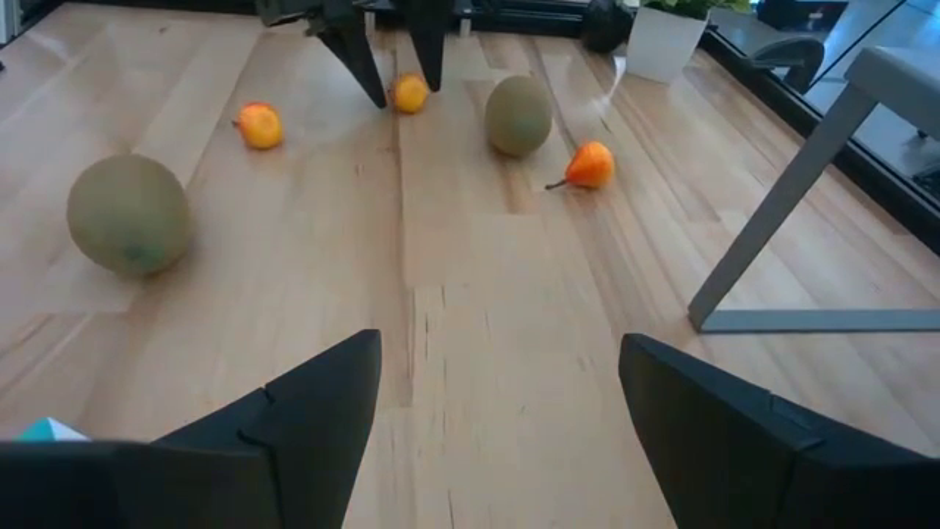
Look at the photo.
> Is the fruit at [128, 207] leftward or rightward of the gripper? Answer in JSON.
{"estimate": "left"}
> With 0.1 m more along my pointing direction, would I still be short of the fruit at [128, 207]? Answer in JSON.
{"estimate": true}
